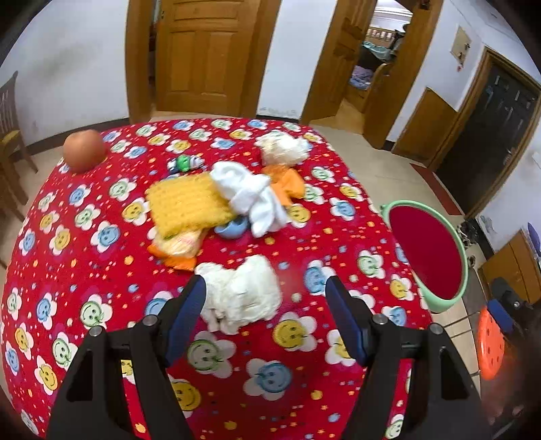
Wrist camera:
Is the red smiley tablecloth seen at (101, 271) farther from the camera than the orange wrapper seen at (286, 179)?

No

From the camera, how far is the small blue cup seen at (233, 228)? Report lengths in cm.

19.2 cm.

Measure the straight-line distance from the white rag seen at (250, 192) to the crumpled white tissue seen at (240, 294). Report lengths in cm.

They're about 8.9 cm apart.

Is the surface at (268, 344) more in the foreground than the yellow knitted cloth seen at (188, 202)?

Yes

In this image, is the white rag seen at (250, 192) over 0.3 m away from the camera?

No

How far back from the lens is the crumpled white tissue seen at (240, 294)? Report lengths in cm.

That's 12.7 cm.

